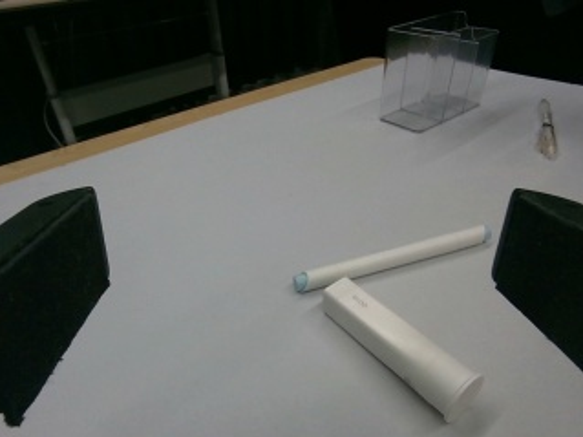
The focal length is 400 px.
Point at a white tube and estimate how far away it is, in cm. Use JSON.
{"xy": [430, 370], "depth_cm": 18.7}
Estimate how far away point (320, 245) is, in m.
0.30
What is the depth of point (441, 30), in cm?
48.0
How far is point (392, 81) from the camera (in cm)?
45.1
